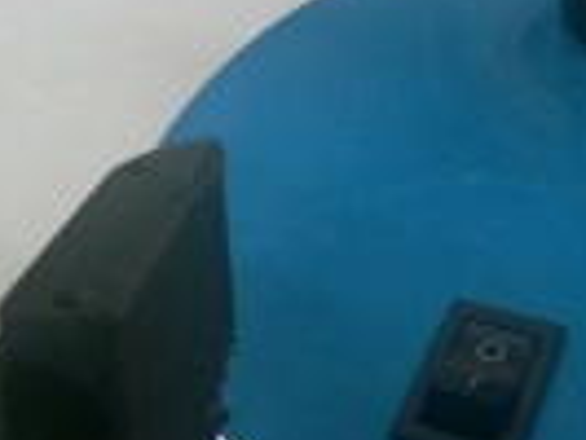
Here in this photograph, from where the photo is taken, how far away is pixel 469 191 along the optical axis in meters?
0.133

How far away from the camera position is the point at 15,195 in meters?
0.192

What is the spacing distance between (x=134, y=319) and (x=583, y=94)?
0.091m

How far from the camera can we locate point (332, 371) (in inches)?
4.73

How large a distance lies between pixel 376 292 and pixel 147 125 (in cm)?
8.5

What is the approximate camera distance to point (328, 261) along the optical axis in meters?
0.131

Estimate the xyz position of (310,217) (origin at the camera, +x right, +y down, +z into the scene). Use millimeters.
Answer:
(3, 0, 137)

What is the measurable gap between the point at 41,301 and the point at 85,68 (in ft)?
0.483

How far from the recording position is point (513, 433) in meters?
0.108

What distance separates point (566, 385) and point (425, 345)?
0.060ft

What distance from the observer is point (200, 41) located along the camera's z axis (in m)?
0.209

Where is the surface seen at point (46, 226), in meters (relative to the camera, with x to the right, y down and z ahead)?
(-0.045, 0.001, 0.185)

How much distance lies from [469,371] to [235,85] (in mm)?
67

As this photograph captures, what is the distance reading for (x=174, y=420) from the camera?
0.269 feet

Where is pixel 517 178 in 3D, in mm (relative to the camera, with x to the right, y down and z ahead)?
(32, -6, 132)

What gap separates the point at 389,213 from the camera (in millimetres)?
133

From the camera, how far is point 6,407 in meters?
0.072
